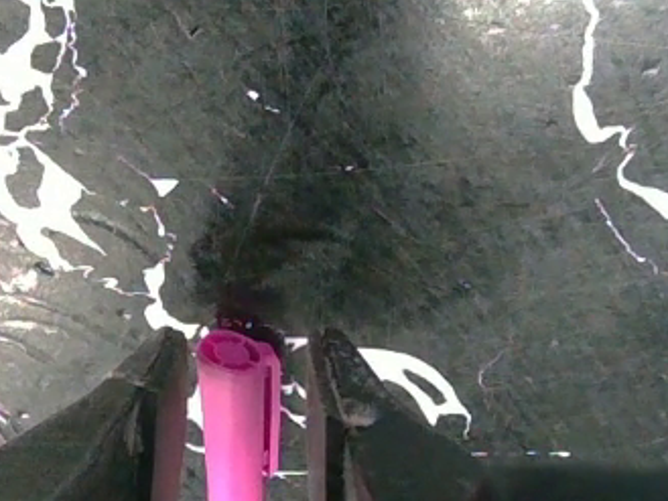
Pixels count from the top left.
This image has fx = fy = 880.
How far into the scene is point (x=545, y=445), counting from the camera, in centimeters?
17.3

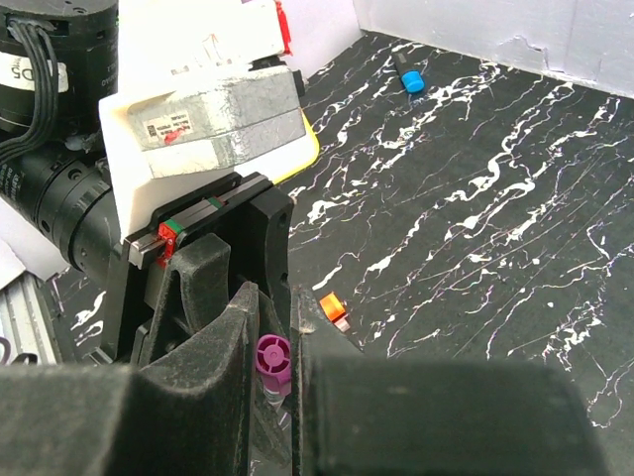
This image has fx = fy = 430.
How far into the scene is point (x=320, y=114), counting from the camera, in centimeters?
69.3

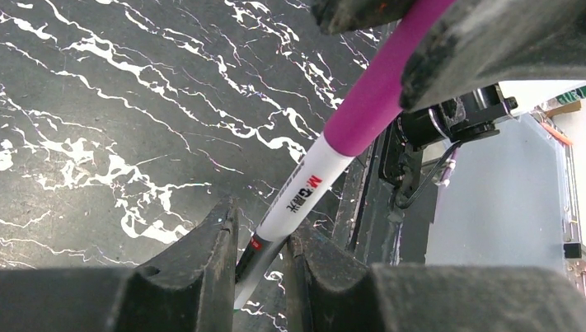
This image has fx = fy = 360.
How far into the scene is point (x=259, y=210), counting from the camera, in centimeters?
37.1

